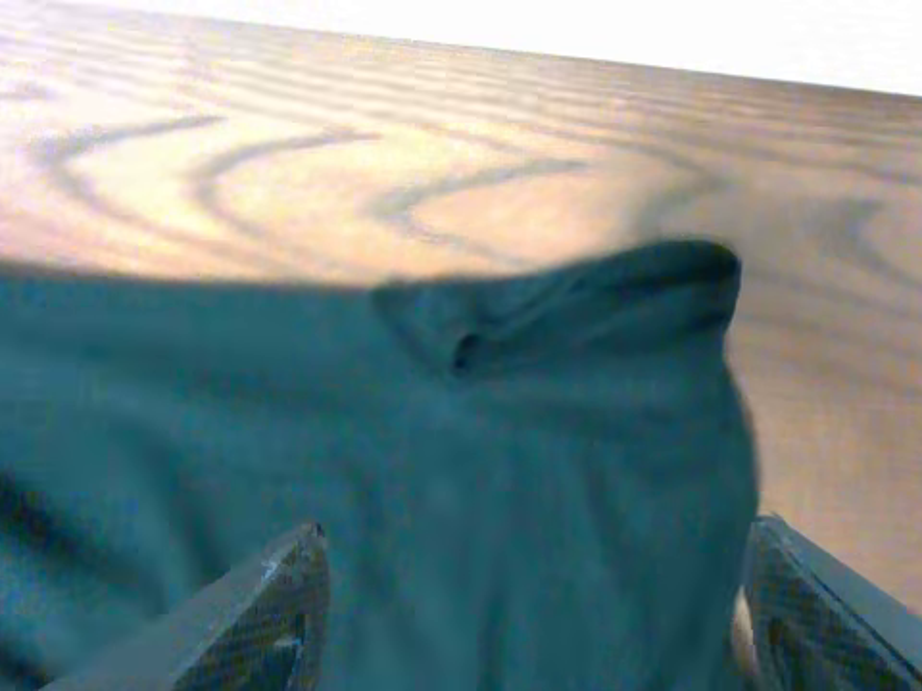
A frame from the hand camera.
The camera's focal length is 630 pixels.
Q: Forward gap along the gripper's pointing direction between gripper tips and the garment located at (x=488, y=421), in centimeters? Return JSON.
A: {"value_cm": 18.2}
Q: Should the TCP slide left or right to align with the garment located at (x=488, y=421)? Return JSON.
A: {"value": "left"}
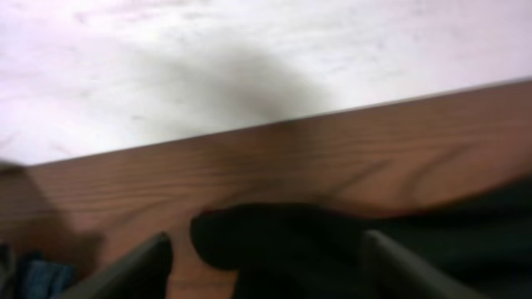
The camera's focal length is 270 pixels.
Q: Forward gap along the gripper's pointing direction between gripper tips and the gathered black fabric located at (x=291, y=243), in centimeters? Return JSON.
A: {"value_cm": 9.9}
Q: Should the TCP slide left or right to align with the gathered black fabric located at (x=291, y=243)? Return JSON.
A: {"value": "right"}
